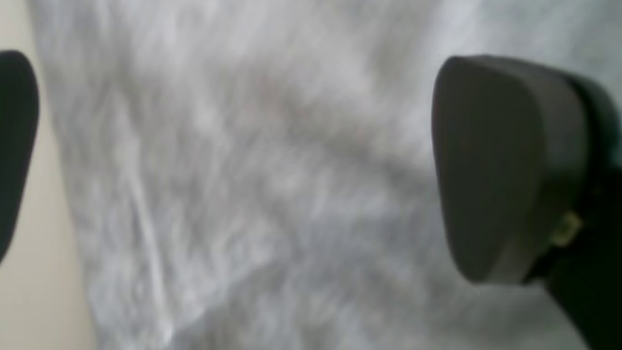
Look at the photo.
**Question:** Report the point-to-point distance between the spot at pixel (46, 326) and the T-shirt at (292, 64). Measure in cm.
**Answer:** ~10.7 cm

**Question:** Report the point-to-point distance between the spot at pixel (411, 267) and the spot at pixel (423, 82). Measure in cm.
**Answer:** ~5.5 cm

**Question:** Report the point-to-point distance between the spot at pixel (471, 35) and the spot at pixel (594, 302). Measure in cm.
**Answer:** ~10.3 cm

